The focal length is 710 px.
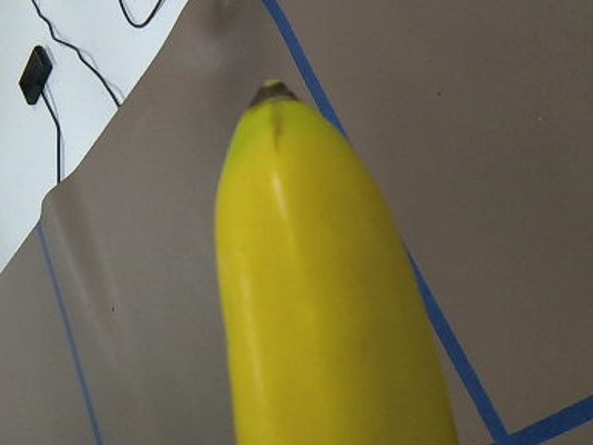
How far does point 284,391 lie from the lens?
0.13 m

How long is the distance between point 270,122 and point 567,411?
27.8cm

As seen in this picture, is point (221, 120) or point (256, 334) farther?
point (221, 120)

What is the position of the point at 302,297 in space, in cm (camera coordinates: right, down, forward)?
(0.1, 1.4, 13.1)

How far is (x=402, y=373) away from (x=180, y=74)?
1.640 feet

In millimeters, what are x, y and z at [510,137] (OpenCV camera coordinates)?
(115, -46, 381)

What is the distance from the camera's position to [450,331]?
0.41m

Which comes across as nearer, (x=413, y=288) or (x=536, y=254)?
(x=413, y=288)

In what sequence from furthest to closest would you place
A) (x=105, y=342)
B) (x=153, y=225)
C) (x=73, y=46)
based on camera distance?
1. (x=73, y=46)
2. (x=105, y=342)
3. (x=153, y=225)

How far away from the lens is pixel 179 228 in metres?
0.59

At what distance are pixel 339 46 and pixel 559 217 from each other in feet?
0.61

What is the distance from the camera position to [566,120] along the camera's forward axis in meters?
0.36

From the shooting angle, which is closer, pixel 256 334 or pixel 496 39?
pixel 256 334

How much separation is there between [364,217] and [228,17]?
0.44 m

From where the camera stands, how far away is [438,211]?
0.41 m

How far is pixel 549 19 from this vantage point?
1.199 ft

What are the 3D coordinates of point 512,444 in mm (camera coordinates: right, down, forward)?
(115, 118, 381)

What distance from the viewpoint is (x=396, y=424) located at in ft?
0.41

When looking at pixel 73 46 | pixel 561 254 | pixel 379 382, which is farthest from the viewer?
pixel 73 46

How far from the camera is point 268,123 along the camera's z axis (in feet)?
0.50

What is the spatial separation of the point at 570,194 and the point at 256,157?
25.7 centimetres

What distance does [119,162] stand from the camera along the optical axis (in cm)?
65.6

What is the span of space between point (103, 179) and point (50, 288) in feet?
0.51
